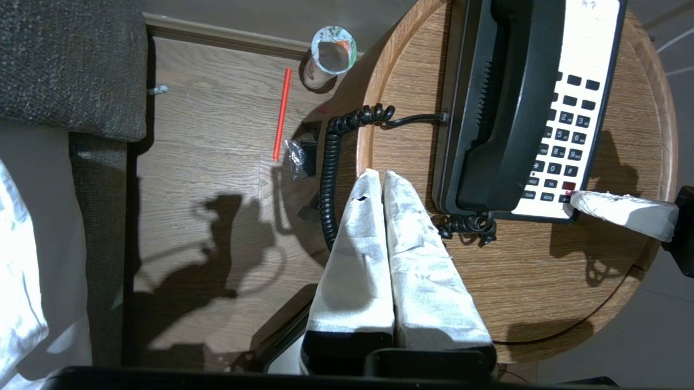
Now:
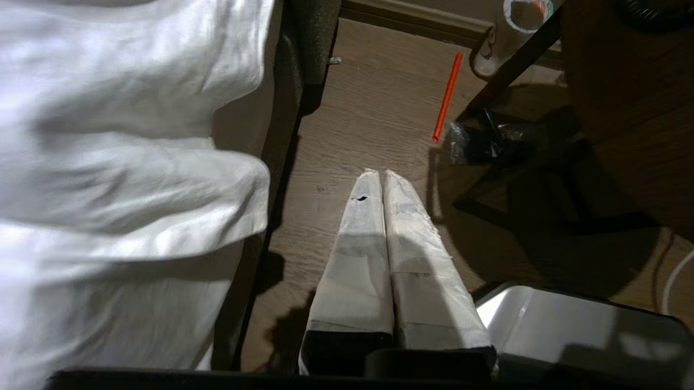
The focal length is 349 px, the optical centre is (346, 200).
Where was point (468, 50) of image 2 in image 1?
[297, 63]
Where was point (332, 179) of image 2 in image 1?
[183, 213]
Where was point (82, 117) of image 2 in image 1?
out of view
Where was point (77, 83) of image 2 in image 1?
out of view
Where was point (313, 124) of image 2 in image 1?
[151, 163]
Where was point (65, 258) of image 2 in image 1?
out of view
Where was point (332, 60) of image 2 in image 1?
[156, 91]
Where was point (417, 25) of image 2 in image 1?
[241, 45]
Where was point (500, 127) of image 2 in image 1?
hidden
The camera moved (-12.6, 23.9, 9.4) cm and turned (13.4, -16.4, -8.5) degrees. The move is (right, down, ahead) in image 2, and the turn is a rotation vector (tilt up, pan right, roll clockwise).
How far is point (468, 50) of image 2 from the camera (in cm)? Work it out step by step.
In image 1: (297, 63)
Lens distortion: small
Corrected for the turn = (297, 63) rotated by (-13.4, 16.4, 8.5) degrees = (412, 152)
Parallax in y = 152 - 50 = 102 px
Pixels from centre = 152 - 200 = -48 px
Depth = (focal length × move down - pixels from centre × move ahead) / parallax = (349 × 23.9 - (-48) × 9.4) / 102 = (8341.1 - (-451.2)) / 102 = 8792.3 / 102 = 86.2 cm
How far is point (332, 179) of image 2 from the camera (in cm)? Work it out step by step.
In image 1: (183, 213)
Lens distortion: small
Corrected for the turn = (183, 213) rotated by (-13.4, 16.4, 8.5) degrees = (284, 276)
Parallax in y = 276 - 179 = 97 px
Pixels from centre = 276 - 200 = 76 px
Depth = (focal length × move down - pixels from centre × move ahead) / parallax = (349 × 23.9 - 76 × 9.4) / 97 = (8341.1 - 714.4) / 97 = 7626.7 / 97 = 78.6 cm
